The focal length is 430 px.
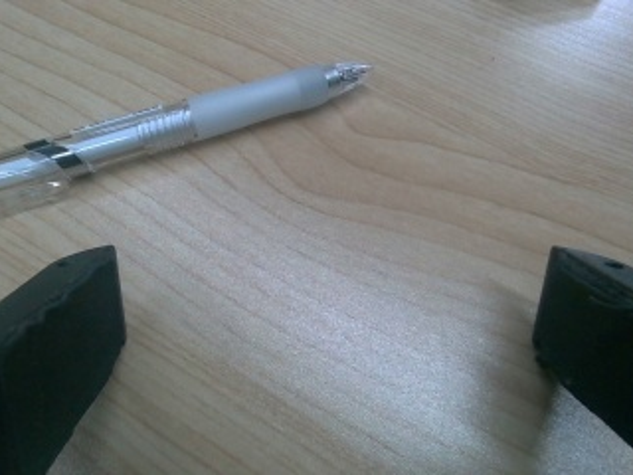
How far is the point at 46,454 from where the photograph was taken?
0.061 meters

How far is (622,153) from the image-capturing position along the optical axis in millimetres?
126

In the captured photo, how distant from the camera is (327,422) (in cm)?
9.1

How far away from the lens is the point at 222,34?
14.2 cm

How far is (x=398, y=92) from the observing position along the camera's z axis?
0.437 ft

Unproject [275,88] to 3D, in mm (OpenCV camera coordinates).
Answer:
(-11, -41, 119)

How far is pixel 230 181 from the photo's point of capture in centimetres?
11.6

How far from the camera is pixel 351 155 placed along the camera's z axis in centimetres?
12.2

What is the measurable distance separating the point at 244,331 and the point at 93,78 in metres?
0.095

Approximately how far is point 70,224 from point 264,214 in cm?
5.0

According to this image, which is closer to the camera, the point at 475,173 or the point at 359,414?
the point at 359,414

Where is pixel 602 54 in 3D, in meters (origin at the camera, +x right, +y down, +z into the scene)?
(0.093, -0.060, 0.145)

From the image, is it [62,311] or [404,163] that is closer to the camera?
[62,311]

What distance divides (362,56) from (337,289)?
8.0cm

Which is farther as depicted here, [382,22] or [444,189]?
[382,22]

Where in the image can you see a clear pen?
(109, 149)

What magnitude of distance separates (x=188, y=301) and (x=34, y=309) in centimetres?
4.2

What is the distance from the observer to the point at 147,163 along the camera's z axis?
11.7cm
